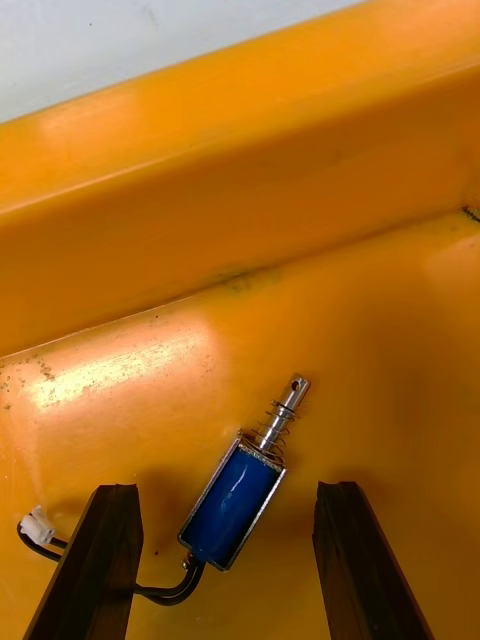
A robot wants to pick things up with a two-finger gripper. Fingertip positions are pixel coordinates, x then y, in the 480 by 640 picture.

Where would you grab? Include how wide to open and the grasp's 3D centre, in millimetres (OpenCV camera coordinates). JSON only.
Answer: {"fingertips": [[176, 449], [294, 537]], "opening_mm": 40, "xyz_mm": [1, 50, 108]}

